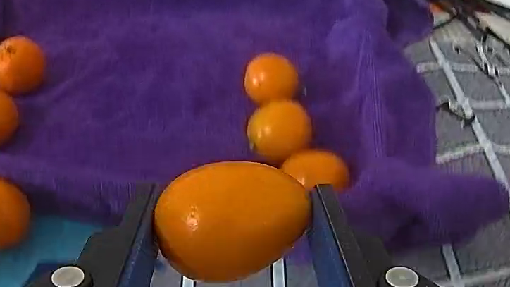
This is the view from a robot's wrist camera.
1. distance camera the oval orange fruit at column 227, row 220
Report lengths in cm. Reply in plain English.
The camera is separated from the oval orange fruit at column 227, row 220 by 9.8 centimetres.
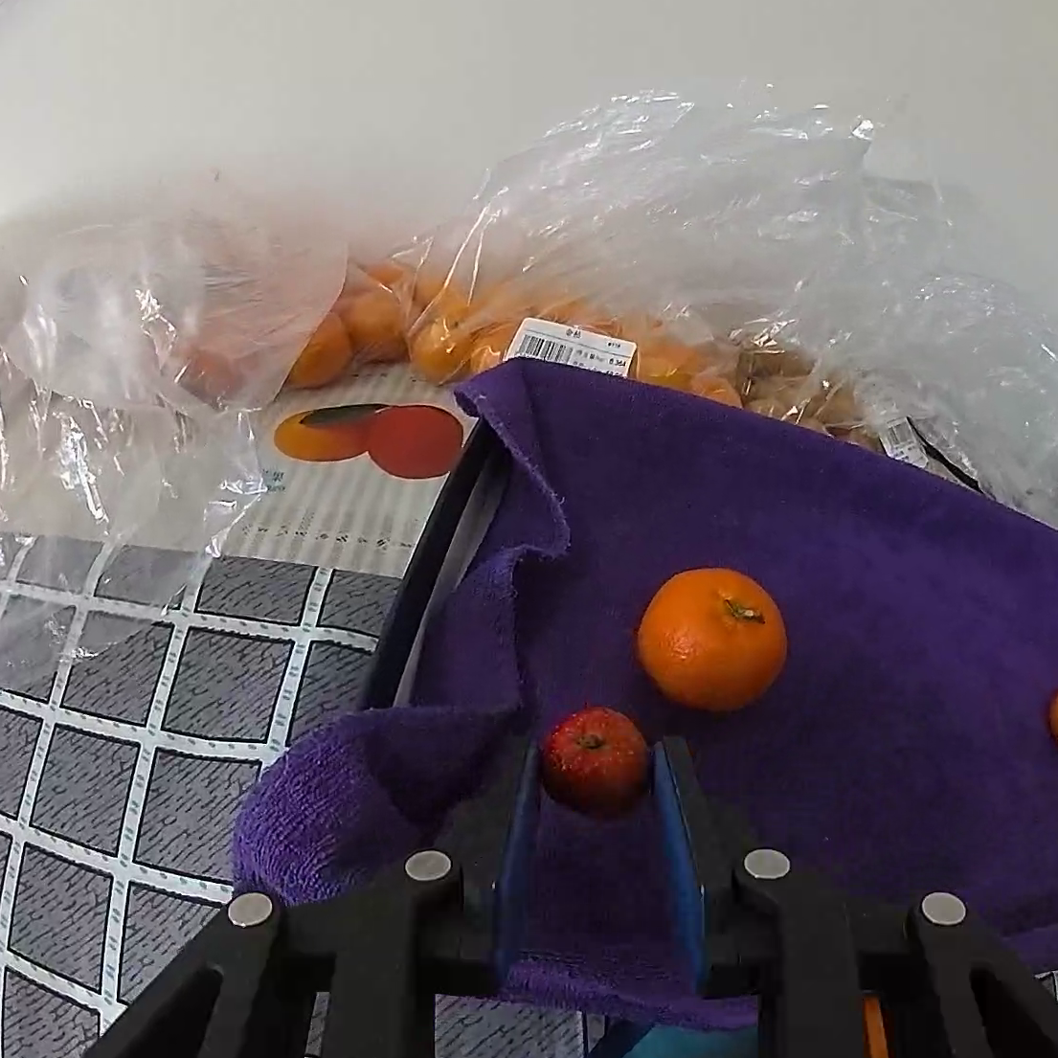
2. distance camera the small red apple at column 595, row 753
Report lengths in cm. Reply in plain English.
The camera is separated from the small red apple at column 595, row 753 by 11.2 centimetres.
